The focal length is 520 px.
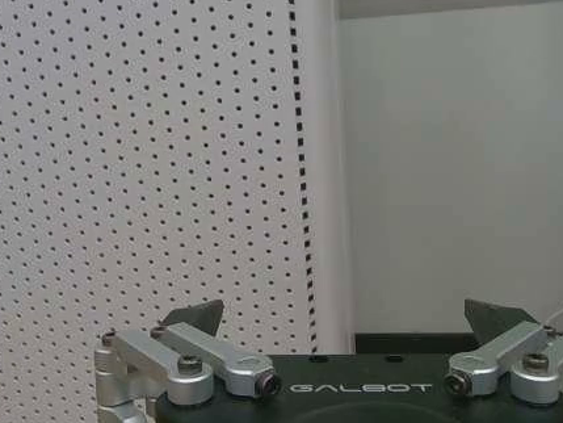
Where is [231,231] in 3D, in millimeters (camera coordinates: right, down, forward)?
(-47, 19, 500)

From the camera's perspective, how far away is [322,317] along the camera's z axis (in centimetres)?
51.6

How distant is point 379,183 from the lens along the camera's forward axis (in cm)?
99.7

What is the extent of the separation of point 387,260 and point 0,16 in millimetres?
774

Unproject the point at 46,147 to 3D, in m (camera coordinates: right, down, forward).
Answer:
(-0.226, -0.062, 0.512)

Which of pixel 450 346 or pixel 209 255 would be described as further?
pixel 450 346

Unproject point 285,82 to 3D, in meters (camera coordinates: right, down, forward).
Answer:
(0.004, -0.115, 0.457)

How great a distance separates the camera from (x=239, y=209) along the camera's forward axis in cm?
49.3

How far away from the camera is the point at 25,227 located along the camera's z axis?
53.6 cm

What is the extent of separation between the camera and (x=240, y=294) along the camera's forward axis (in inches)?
20.21

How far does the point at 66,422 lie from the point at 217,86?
402 mm

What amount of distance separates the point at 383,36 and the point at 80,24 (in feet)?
1.976

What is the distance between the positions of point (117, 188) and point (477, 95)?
688 mm

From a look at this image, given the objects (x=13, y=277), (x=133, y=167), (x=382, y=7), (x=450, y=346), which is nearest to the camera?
(x=133, y=167)

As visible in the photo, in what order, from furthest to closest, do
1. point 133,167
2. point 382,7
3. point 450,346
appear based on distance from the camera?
point 450,346
point 382,7
point 133,167

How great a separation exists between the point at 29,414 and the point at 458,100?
81.2cm

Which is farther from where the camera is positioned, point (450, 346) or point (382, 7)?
point (450, 346)

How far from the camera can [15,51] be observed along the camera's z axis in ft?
1.622

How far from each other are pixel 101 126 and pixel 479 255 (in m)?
0.765

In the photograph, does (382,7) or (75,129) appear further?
(382,7)

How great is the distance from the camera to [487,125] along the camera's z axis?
930 millimetres

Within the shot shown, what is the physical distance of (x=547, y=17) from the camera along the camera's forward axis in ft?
2.837

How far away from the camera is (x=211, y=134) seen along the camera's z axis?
0.480 meters
